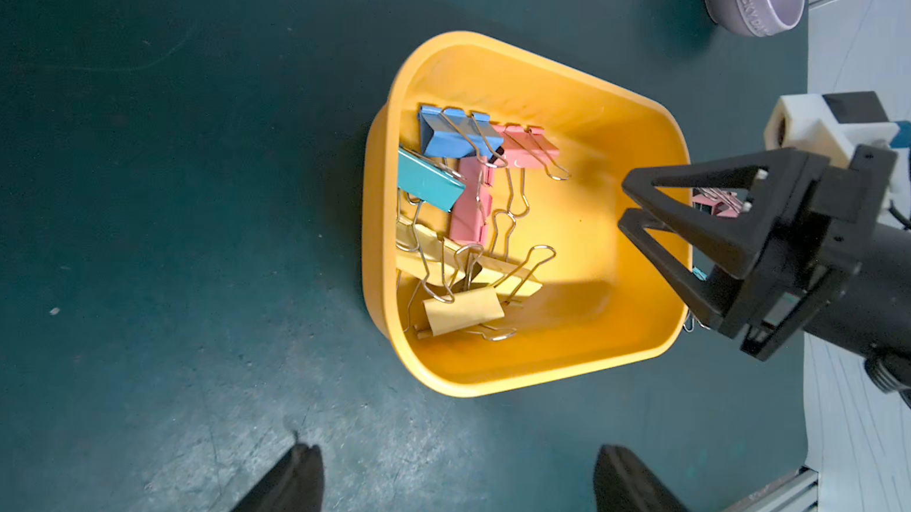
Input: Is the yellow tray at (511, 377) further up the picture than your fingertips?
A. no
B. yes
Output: B.
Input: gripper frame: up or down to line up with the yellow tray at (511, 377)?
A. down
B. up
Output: A.
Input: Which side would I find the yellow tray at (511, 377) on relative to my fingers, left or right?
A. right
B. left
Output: A.
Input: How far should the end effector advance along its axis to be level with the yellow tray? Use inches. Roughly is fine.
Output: 3 in.
